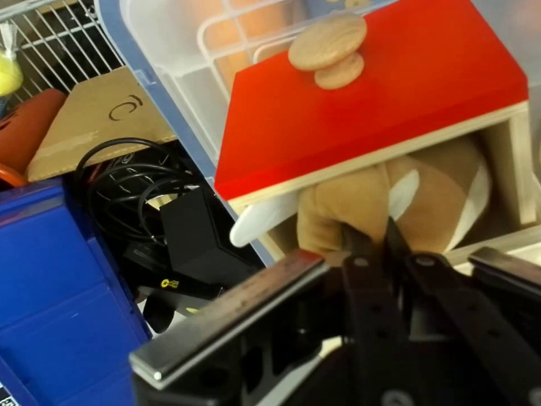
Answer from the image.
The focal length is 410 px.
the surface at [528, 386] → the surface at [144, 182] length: 44.7 centimetres
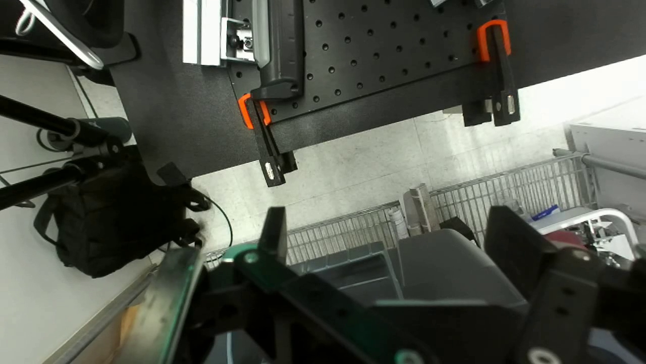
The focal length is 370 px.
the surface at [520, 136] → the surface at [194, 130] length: 95.8 centimetres
